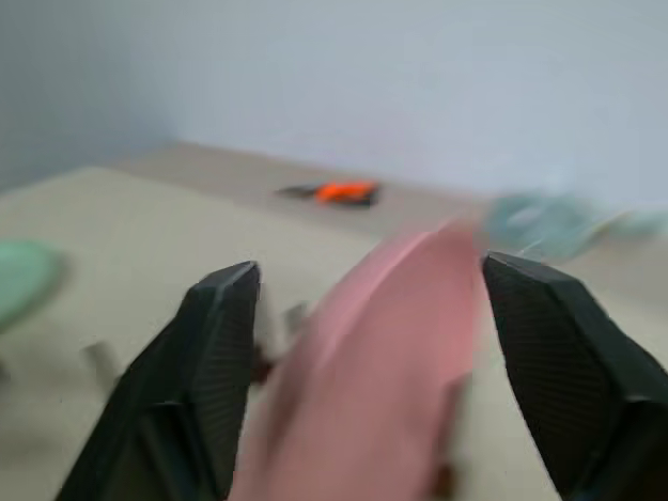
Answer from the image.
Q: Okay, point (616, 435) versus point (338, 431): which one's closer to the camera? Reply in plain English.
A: Point (616, 435) is nearer the lens.
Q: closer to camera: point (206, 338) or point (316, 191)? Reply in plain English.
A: Point (206, 338) is closest.
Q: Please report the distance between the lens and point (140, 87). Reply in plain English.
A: Roughly 0.881 meters.
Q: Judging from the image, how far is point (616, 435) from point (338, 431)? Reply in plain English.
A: Around 0.095 meters.
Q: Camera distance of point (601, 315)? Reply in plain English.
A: Maybe 0.069 meters.
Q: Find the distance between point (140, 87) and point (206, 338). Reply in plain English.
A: Estimated: 0.972 meters.
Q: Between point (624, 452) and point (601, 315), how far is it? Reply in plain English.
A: Around 0.020 meters.
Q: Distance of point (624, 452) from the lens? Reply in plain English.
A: 0.061 meters or so.
